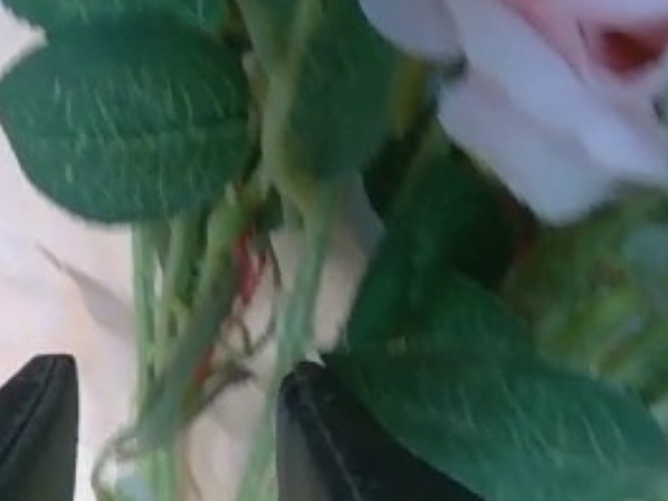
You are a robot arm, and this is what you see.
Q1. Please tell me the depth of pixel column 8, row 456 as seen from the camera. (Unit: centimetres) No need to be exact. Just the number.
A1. 10

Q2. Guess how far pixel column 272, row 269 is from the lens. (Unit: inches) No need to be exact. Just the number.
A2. 6

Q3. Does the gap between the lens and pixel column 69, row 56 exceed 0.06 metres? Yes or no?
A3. yes

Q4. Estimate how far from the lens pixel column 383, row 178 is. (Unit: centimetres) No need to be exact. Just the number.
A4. 15

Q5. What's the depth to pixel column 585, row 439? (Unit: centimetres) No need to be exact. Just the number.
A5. 13

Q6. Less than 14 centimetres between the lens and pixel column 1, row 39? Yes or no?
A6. no

